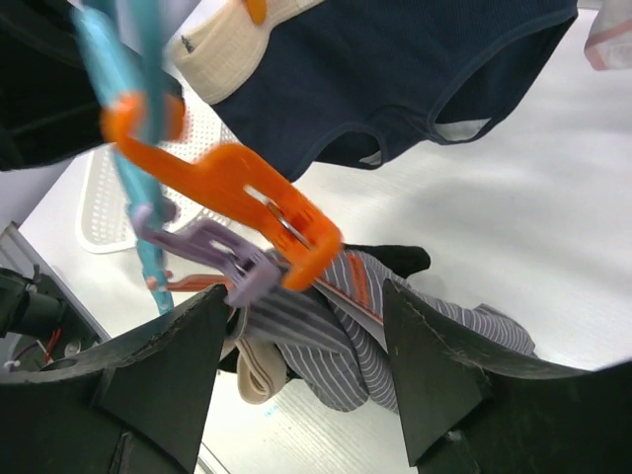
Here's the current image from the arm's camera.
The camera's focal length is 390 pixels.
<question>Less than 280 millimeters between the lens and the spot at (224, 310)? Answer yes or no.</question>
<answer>Yes</answer>
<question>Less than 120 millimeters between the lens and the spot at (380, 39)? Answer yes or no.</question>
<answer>No</answer>
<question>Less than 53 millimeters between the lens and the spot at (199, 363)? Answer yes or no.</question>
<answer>No</answer>
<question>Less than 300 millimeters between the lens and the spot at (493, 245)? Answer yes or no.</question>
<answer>No</answer>
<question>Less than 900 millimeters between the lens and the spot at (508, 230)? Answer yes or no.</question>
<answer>Yes</answer>
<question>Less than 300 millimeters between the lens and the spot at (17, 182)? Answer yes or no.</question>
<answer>No</answer>
